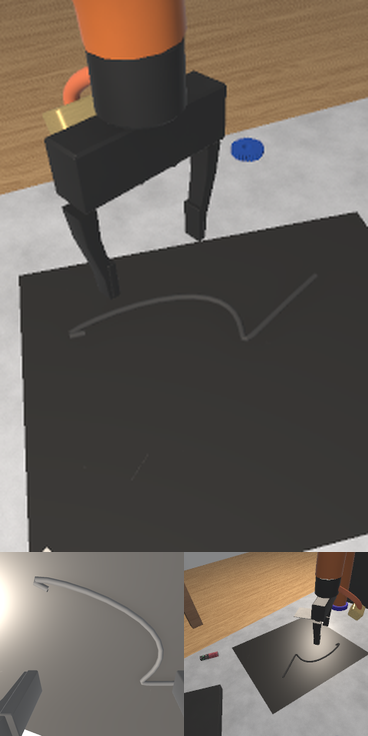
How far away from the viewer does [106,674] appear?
0.790 feet

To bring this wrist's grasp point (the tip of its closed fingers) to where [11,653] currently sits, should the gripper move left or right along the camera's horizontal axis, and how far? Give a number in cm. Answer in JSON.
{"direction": "left", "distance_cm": 11.6}

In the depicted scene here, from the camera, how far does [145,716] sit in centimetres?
27.3

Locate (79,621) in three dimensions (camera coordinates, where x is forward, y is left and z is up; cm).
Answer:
(20.7, 1.5, 2.6)

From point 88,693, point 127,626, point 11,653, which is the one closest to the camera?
point 127,626

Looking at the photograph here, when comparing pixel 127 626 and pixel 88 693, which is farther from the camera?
pixel 88 693

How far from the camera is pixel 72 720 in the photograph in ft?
0.964

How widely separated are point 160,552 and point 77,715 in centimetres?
25.0

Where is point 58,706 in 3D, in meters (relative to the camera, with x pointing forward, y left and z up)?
(0.281, 0.053, -0.098)

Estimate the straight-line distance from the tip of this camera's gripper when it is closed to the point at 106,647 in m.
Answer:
0.096

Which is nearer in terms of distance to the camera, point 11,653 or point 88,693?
point 11,653

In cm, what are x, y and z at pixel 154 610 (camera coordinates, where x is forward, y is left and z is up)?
(19.1, -6.8, 3.7)

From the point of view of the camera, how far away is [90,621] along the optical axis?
0.205 m

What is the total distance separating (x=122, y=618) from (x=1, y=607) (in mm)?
139

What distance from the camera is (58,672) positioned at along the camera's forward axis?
0.247m

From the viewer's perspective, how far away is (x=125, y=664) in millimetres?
230

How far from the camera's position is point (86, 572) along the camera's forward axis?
180 mm

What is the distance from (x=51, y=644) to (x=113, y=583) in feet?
0.347

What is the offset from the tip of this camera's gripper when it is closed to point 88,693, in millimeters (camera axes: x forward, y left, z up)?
(135, 16, -47)

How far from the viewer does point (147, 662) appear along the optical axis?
22.5 cm

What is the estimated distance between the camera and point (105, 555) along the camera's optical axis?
170 mm

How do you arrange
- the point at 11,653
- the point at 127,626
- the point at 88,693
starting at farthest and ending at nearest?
the point at 88,693
the point at 11,653
the point at 127,626

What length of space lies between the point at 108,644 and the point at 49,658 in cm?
8.1

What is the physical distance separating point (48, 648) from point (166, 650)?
14.7cm

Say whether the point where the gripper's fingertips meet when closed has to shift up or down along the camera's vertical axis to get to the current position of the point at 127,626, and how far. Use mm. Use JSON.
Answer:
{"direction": "up", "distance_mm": 47}

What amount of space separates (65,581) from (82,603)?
0.029 meters
